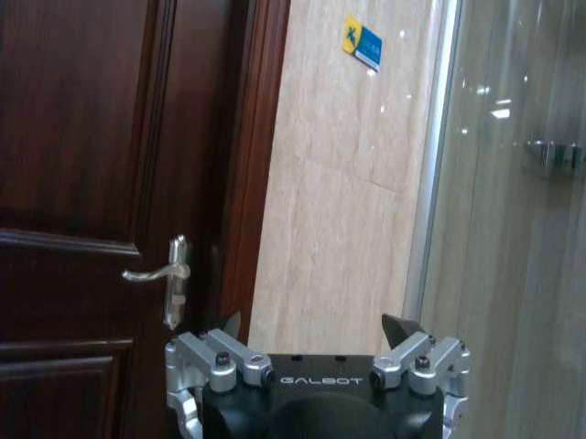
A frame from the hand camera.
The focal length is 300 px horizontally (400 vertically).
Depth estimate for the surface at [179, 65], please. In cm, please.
57.0 centimetres

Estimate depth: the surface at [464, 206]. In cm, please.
79.8 centimetres

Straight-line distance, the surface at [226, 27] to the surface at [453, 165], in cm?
63.7 centimetres

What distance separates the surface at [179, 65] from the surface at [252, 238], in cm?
28.6 centimetres

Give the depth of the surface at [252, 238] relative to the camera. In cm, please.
55.3 centimetres

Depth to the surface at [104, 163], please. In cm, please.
52.2 centimetres

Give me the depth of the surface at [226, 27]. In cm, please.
60.3 centimetres

